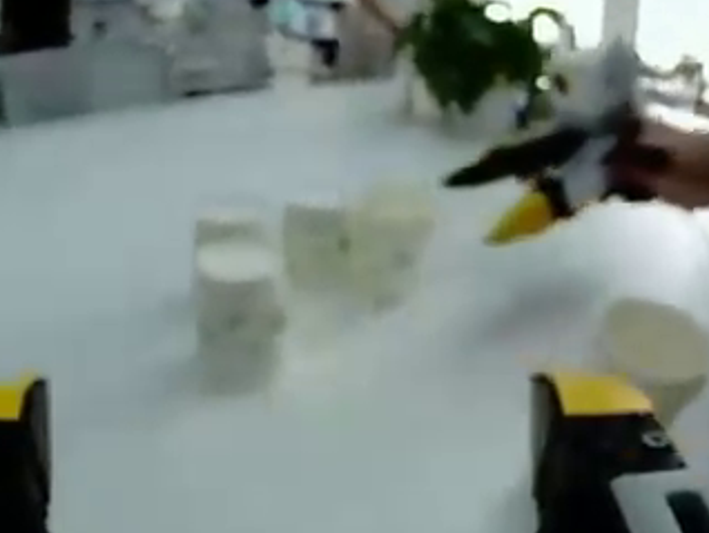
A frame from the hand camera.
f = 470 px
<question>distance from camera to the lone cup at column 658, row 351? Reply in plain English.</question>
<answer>The estimated depth of the lone cup at column 658, row 351 from the camera is 20.4cm.</answer>
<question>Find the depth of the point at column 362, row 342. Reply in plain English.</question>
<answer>Measured from the camera, the point at column 362, row 342 is 35.8cm away.</answer>
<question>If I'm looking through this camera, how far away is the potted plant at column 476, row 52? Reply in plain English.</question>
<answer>The z-distance from the camera to the potted plant at column 476, row 52 is 77.8cm.</answer>
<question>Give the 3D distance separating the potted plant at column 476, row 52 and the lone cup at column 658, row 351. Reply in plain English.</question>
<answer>The segment joining the potted plant at column 476, row 52 and the lone cup at column 658, row 351 has a length of 71.6cm.</answer>
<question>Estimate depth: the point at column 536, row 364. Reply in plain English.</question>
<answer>The distance from the camera to the point at column 536, row 364 comes out to 34.1cm.</answer>
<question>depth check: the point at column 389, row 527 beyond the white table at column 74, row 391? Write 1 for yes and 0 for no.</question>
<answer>0</answer>
